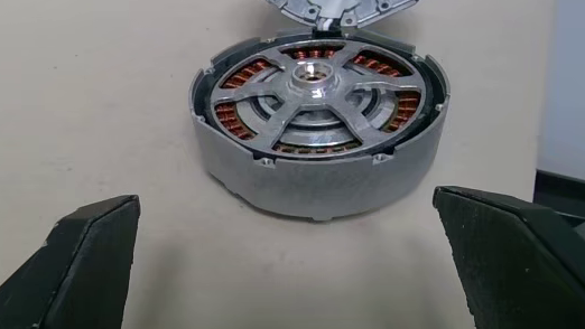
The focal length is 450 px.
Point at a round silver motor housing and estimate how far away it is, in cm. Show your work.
Location: (322, 181)
Edges: (195, 125), (443, 125)
Span in the image = 443 - 195 = 248 px
Physical span ≈ 8.0 cm
Depth = focal length * physical span / span in the image = 450 * 8.0 / 248 = 14.5 cm
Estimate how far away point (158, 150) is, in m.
0.186
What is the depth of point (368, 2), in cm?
18.5
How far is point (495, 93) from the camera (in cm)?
19.1
